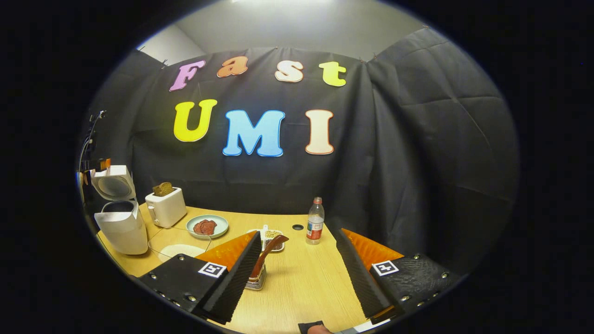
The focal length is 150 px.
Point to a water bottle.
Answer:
(315,221)

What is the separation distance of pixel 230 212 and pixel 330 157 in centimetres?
70.1

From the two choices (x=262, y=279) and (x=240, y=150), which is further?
(x=240, y=150)

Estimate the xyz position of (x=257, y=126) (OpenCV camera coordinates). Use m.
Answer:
(-0.230, -0.284, 0.806)

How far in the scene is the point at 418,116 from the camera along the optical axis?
47.3 centimetres

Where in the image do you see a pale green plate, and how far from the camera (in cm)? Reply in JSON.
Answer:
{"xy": [207, 226], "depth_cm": 53.8}

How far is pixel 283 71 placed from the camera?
2.559 ft

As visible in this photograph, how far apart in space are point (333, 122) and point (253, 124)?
484 mm

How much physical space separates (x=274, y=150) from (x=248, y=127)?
224mm

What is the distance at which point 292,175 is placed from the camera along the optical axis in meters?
0.861

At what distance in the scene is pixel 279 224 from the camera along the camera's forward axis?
27.68 inches

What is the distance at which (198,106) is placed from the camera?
28.48 inches

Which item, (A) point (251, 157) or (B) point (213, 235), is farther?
(A) point (251, 157)

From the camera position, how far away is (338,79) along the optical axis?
81.9cm

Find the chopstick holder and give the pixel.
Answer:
[255, 282]

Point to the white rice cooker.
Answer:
[121, 227]

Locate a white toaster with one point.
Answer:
[165, 208]

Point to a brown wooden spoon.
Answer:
[267, 249]

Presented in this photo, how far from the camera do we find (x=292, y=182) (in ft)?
2.840

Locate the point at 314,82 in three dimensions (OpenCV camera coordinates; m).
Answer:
(0.112, -0.650, 0.811)

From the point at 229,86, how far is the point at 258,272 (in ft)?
3.524

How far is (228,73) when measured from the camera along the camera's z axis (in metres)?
0.727

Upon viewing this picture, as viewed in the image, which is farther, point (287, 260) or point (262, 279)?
point (287, 260)
